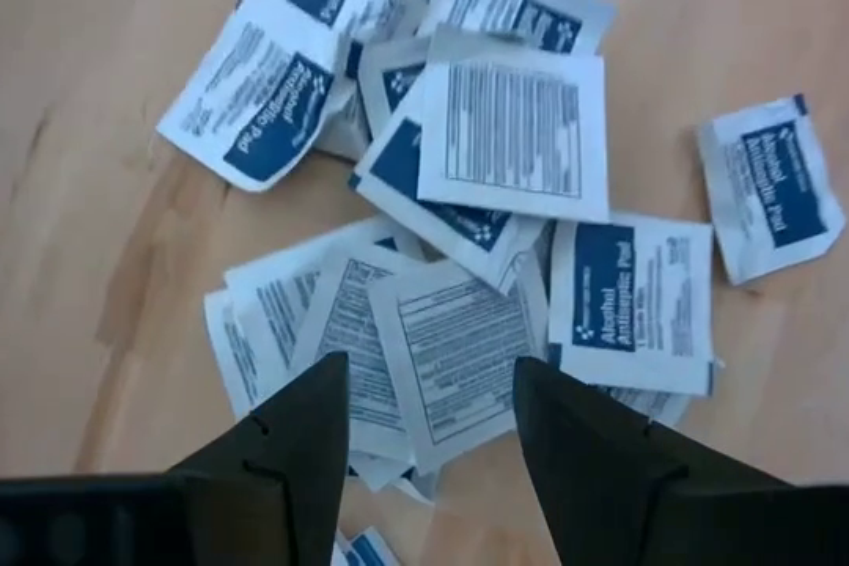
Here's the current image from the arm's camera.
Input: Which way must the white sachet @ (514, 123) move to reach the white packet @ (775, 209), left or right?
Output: right
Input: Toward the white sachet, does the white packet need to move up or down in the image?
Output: up
